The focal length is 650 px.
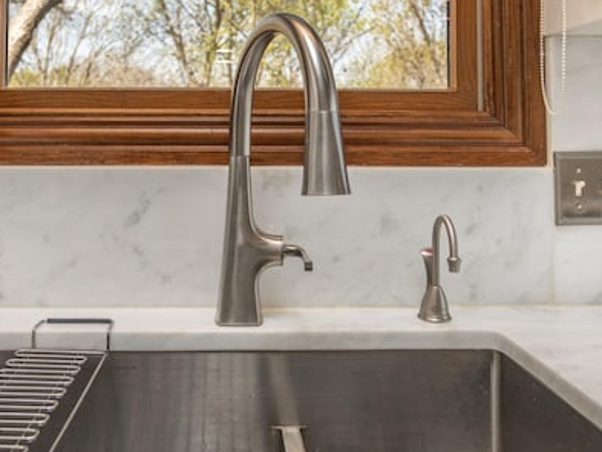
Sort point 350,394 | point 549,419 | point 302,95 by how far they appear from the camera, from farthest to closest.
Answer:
point 302,95 → point 350,394 → point 549,419

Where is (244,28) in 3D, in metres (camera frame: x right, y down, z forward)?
(-0.10, -0.34, 1.12)

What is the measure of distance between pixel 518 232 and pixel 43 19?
0.88m

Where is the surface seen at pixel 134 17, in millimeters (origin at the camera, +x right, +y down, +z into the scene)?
(-290, -362, 1102)

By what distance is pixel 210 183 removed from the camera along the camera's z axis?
1.04 metres

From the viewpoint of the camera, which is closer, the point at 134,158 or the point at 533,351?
the point at 533,351

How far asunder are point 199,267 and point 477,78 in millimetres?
563

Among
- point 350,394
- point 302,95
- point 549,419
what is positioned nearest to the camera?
point 549,419

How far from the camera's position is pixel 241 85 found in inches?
36.4

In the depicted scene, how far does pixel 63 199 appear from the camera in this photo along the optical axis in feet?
3.33

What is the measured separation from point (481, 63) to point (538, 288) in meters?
0.38

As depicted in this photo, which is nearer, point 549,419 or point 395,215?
point 549,419

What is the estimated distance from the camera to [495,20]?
1.11 metres

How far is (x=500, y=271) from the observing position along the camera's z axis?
1.10m

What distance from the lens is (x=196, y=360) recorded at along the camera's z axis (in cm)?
91

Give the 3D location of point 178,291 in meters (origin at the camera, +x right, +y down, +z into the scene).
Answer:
(-0.20, 0.11, 1.04)

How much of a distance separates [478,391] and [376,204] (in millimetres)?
323

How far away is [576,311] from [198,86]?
71 cm

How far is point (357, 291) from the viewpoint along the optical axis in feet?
3.52

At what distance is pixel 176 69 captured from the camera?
1103 millimetres

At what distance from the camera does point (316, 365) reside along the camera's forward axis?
3.02ft

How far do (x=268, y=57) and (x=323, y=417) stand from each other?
0.60m
